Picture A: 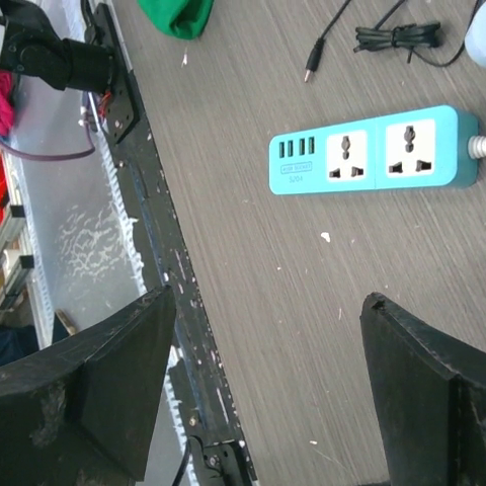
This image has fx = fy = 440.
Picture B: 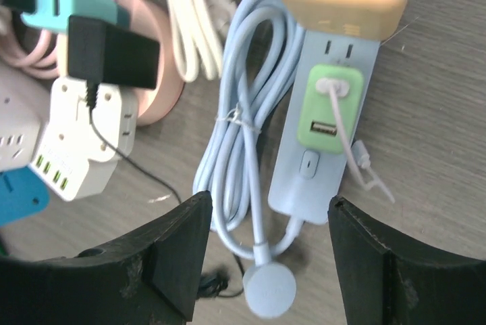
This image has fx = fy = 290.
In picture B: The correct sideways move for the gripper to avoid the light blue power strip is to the right.
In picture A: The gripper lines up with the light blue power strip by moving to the right.
